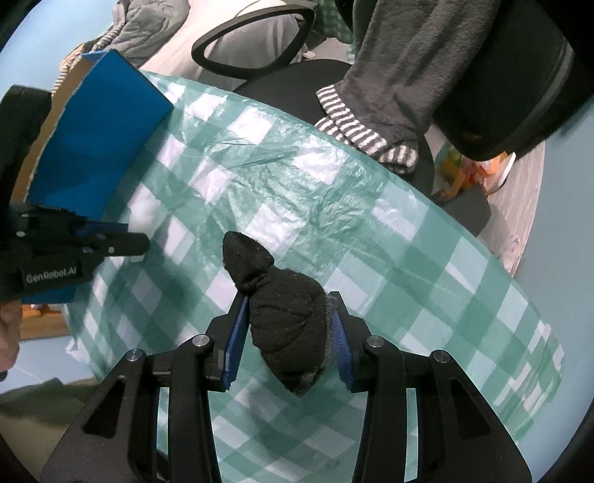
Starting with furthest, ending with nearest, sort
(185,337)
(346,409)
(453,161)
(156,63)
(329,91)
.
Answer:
1. (156,63)
2. (453,161)
3. (329,91)
4. (185,337)
5. (346,409)

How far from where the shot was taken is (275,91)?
43.3cm

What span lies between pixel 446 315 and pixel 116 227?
26.2cm

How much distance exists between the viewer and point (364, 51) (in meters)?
0.313

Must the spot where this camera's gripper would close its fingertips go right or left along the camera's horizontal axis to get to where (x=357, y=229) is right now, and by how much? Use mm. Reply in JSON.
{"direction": "right", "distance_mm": 46}

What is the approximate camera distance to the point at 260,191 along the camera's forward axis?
16.9 cm

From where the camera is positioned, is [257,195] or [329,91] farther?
[329,91]

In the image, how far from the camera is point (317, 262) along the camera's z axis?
0.154 m

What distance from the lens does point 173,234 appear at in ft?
0.591

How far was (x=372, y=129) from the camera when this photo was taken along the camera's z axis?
14.04 inches

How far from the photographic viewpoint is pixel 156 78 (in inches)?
8.72

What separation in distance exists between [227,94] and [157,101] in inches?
2.98

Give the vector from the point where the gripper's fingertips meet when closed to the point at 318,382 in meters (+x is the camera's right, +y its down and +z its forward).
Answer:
(0.021, 0.066, 0.013)

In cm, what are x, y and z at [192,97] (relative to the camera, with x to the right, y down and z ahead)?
(-10.4, -15.7, 20.0)

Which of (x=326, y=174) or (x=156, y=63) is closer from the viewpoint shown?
(x=326, y=174)

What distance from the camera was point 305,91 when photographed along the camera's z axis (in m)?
0.424

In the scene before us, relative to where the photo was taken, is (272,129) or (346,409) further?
(272,129)

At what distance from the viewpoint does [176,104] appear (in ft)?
0.670

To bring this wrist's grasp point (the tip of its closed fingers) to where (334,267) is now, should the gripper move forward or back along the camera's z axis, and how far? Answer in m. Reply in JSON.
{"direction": "forward", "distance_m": 0.022}

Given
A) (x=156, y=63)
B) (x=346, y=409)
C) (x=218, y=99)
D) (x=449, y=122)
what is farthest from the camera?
(x=156, y=63)

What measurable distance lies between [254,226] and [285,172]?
0.151ft

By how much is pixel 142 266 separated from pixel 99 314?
105 millimetres

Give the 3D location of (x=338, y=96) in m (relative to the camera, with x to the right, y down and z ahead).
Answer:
(0.102, -0.291, 0.391)

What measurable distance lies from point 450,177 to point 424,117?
34.3 centimetres

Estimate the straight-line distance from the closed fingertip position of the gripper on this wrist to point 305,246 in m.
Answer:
0.044

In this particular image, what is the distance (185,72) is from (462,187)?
39.23 inches

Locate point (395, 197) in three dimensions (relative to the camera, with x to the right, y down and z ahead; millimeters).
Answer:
(76, -31, 148)
